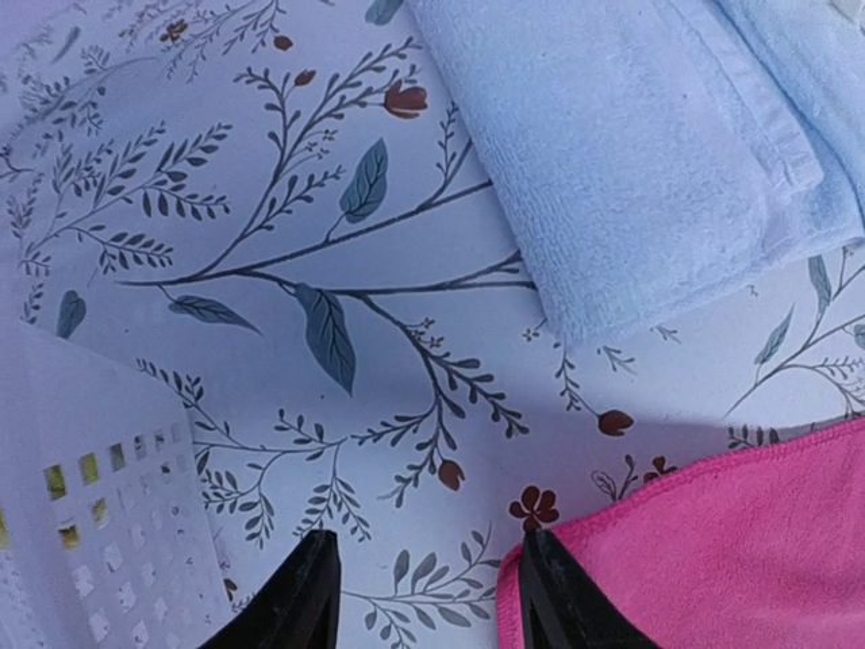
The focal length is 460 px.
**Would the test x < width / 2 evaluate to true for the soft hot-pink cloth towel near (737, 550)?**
no

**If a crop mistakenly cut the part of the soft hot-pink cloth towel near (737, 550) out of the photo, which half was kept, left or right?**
left

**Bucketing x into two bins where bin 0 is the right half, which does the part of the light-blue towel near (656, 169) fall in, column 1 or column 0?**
column 0

